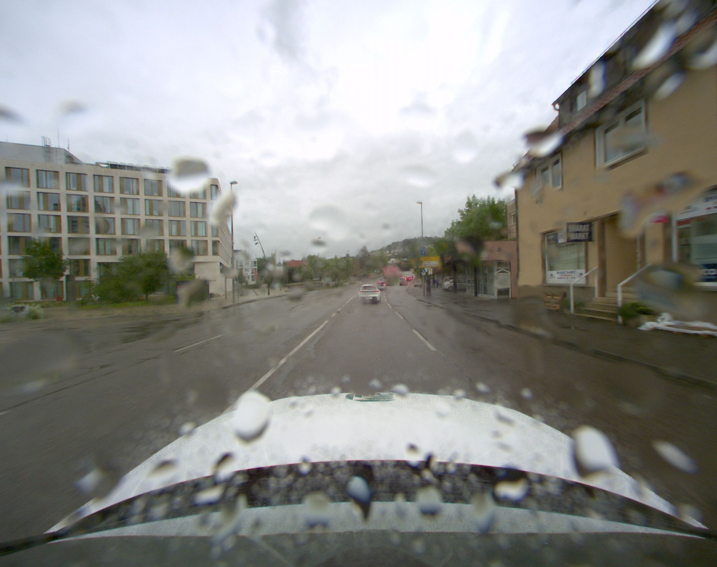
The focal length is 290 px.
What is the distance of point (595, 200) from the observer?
1024 cm

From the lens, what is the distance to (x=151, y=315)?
2009 cm

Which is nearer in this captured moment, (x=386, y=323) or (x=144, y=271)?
(x=386, y=323)

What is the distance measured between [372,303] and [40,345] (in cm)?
1647

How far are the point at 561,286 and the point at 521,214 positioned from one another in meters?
4.85

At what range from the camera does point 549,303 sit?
12910 millimetres

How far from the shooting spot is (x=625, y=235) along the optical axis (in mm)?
9784

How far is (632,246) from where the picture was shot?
9.75m

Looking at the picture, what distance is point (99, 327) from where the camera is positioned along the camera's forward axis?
13.4 meters

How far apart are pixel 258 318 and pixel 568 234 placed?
44.0 ft

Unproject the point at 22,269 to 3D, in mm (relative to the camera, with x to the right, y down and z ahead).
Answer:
(-43302, -1771, 38982)

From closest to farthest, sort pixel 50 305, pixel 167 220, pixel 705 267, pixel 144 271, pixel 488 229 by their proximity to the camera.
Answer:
pixel 705 267 < pixel 144 271 < pixel 488 229 < pixel 50 305 < pixel 167 220

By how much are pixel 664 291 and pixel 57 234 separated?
65.7 m

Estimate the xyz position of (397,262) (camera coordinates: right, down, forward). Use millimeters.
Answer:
(4341, -2335, 32329)

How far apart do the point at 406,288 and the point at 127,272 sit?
28.4 meters

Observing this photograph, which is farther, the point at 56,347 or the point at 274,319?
the point at 274,319

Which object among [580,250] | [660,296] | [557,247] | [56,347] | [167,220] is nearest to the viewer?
[660,296]

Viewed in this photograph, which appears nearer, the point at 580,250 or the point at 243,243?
the point at 580,250

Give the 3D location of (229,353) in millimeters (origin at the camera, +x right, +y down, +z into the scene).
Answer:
(-2983, 1605, 6920)

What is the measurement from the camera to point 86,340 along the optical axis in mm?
10160

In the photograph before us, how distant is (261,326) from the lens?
37.6ft

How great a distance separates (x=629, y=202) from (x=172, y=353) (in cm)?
1378

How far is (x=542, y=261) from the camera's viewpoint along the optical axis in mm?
13571
